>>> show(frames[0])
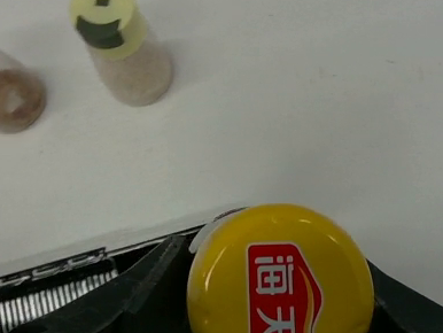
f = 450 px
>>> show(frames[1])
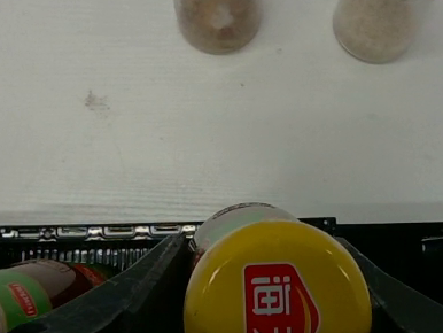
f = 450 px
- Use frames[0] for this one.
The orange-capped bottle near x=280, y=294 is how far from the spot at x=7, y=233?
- approximately 376 mm
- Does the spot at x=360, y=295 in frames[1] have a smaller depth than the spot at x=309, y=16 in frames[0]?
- yes
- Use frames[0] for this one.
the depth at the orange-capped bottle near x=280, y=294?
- approximately 80 mm
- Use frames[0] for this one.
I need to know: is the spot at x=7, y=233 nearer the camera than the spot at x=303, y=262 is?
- no
